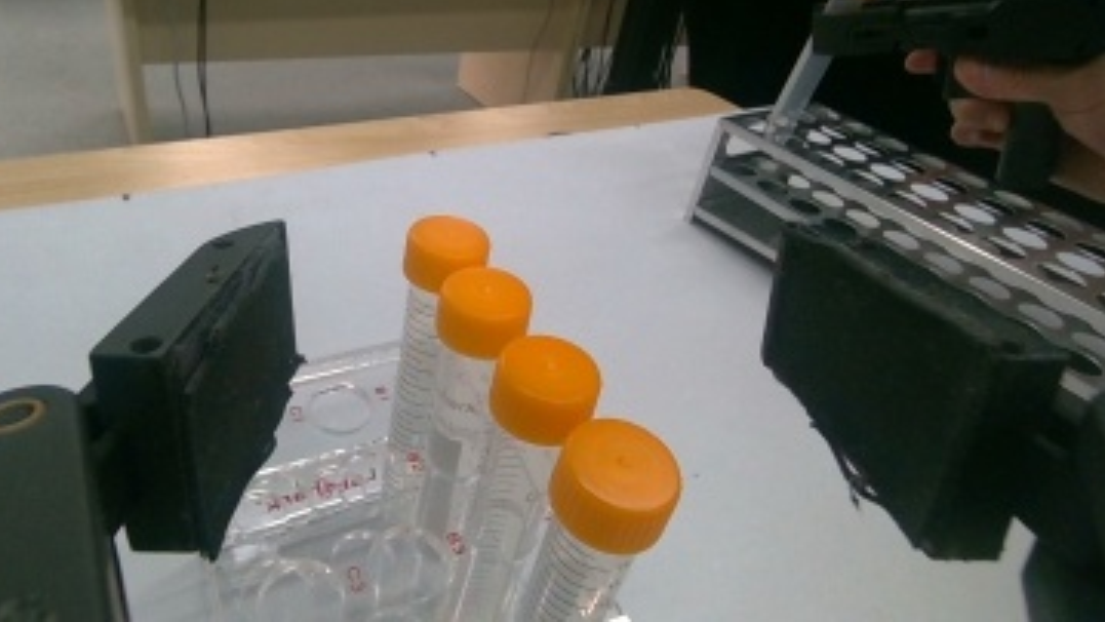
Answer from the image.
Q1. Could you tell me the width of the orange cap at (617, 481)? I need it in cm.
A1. 1.9 centimetres

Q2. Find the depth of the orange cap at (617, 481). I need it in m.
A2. 0.110 metres

